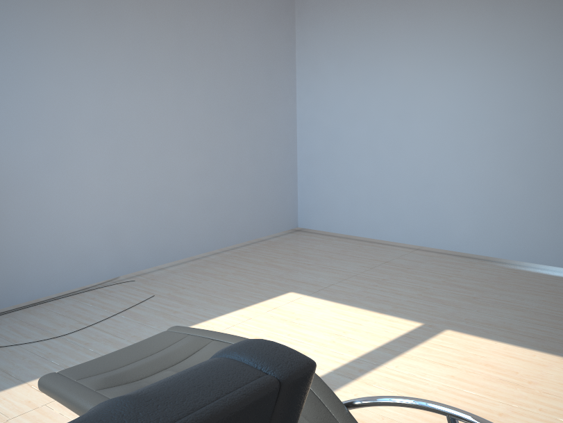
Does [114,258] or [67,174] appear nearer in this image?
[67,174]

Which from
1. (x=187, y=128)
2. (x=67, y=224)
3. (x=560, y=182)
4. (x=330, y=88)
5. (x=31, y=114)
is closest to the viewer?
(x=31, y=114)

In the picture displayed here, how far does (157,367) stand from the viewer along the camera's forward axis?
217 cm

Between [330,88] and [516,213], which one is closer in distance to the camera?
[516,213]

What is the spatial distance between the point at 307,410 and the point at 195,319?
265 centimetres

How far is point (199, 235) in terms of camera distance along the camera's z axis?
20.5ft

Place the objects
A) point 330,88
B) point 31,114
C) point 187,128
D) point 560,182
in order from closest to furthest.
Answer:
1. point 31,114
2. point 560,182
3. point 187,128
4. point 330,88

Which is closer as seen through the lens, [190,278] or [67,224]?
[67,224]

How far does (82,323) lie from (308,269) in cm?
215

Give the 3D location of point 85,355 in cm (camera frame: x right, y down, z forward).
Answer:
(-125, 92, 395)

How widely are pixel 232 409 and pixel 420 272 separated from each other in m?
5.08

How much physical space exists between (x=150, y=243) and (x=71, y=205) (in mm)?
916

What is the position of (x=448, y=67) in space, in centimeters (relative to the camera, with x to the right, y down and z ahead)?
(163, -141, 595)

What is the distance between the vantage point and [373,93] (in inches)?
257

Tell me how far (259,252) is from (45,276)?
2237 millimetres

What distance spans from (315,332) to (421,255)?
7.58 ft

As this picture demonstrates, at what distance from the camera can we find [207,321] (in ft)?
14.8

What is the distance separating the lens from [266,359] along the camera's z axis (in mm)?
852

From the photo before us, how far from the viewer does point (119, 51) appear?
5291 millimetres

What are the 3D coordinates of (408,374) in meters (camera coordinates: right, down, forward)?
(0.74, 0.95, 3.61)

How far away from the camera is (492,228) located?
5.92 m

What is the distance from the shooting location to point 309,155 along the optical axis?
721 centimetres

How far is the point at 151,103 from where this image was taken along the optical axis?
5.62 meters
